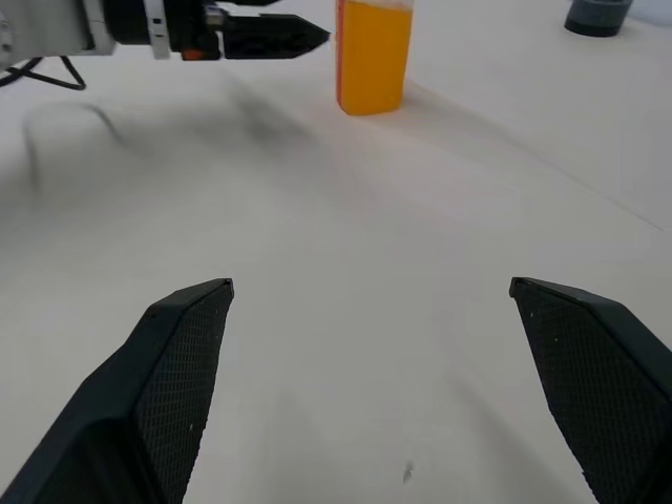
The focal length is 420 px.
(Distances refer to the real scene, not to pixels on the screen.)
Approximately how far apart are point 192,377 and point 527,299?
0.249 ft

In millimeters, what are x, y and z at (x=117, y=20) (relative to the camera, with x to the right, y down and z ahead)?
(-138, -150, 263)

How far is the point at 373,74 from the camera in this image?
337 mm

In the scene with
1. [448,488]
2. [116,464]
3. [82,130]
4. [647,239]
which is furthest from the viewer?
[82,130]

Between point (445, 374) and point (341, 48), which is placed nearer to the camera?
point (445, 374)

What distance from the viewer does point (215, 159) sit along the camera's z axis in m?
0.30

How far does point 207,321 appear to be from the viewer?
0.09 meters

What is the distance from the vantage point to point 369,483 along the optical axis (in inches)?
5.76

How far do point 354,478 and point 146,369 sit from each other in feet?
0.37

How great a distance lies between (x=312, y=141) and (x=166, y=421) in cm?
28.0

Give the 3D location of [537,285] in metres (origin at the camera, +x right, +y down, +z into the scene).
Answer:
(0.047, 0.007, 0.093)

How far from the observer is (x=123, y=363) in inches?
2.50

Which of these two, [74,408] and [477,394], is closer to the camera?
[74,408]

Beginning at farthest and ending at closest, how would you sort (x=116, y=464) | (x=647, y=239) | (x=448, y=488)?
(x=647, y=239)
(x=448, y=488)
(x=116, y=464)

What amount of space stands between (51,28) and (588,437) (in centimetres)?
32.9

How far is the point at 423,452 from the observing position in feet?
0.51

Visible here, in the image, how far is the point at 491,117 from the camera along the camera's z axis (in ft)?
1.14

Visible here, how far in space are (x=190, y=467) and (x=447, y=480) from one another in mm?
108

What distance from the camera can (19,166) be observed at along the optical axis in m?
0.30

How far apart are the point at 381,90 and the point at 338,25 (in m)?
0.06

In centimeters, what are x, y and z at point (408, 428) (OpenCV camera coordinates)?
(3.1, 6.9, 16.0)

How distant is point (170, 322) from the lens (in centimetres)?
7.2

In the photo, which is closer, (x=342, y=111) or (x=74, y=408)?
(x=74, y=408)
